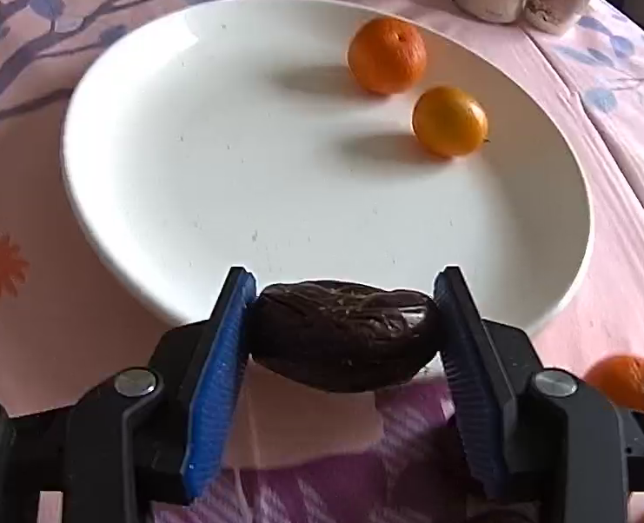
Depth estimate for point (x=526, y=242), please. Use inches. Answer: I'd say 9.8 in.
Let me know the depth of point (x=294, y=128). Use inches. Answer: 10.8 in, roughly.
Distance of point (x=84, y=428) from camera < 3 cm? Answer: no
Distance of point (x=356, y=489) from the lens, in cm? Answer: 17.9 cm.
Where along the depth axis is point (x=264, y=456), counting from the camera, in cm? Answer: I'd estimate 18.1 cm.
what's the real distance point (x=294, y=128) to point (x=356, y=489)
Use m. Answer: Straight line: 0.182 m.
